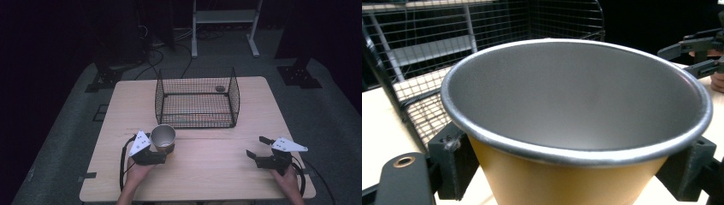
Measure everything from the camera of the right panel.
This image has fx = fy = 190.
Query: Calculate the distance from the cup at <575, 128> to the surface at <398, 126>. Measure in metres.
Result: roughly 0.277 m
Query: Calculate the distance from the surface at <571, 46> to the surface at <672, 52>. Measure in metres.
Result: roughly 0.327 m
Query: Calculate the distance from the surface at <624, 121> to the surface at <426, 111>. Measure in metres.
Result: roughly 0.311 m
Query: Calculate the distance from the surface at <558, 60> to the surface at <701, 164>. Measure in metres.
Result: roughly 0.087 m
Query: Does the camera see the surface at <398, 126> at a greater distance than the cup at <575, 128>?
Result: yep
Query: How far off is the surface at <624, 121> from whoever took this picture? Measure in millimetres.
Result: roughly 100 mm
